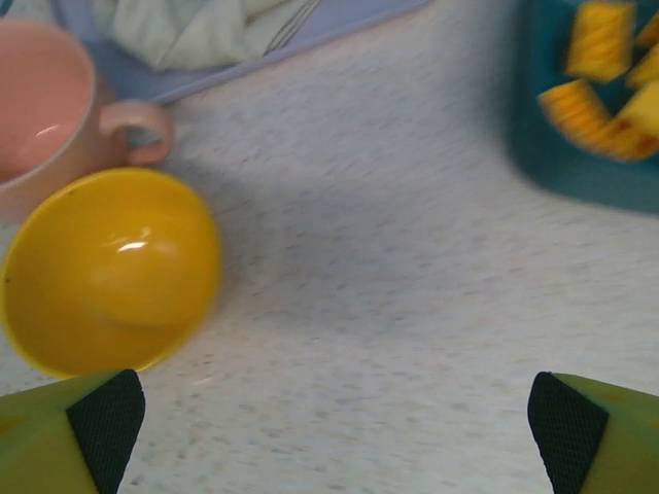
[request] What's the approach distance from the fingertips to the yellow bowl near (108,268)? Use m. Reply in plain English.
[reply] The forward offset of the yellow bowl near (108,268) from the gripper's fingertips along the approach axis is 0.138 m.
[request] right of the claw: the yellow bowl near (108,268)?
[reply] no
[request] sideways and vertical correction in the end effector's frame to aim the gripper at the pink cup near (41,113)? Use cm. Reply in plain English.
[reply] The alignment correction needed for the pink cup near (41,113) in the end effector's frame is 20.2 cm to the left and 3.1 cm up.
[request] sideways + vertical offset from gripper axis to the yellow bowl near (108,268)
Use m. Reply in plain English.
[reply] The sideways and vertical offset from the gripper's axis to the yellow bowl near (108,268) is 0.137 m to the left and 0.048 m down.
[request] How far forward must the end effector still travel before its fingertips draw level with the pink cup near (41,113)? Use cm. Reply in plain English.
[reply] In the gripper's forward direction, the gap from the tips to the pink cup near (41,113) measures 21.2 cm.
